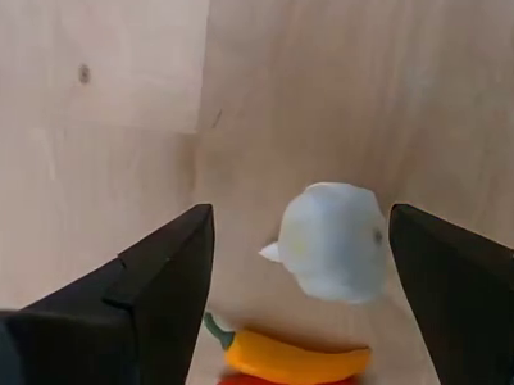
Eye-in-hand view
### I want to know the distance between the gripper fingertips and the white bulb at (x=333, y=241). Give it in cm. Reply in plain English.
Distance from the claw tips to the white bulb at (x=333, y=241) is estimated at 0.8 cm.

